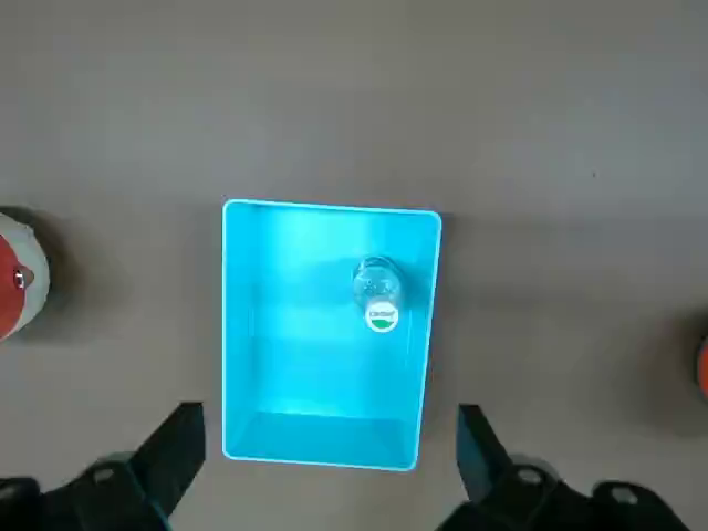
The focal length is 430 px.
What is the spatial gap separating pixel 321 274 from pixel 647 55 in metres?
0.493

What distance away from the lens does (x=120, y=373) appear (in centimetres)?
61.9

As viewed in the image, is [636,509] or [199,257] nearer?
[636,509]

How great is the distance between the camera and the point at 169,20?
52.9cm

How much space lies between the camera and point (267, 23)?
0.527 m

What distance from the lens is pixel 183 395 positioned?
2.047 feet

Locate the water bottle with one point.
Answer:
(377, 293)

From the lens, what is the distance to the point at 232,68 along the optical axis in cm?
53.8

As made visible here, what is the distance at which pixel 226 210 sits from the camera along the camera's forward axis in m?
0.471

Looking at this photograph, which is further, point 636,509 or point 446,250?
point 446,250

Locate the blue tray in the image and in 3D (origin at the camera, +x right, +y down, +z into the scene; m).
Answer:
(249, 331), at (-0.144, 0.081, 0.583)

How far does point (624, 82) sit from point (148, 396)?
30.36 inches

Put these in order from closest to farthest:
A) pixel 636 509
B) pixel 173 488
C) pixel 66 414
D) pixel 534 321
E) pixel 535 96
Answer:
pixel 636 509 → pixel 173 488 → pixel 535 96 → pixel 534 321 → pixel 66 414

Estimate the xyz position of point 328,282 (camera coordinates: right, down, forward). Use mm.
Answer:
(-38, 15, 589)

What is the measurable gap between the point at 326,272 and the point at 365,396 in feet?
0.623

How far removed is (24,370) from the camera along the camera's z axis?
24.45 inches

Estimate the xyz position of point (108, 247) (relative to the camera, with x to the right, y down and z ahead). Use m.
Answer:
(-0.338, -0.033, 0.584)

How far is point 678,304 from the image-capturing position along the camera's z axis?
58.4 cm

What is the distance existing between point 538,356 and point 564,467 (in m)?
0.182
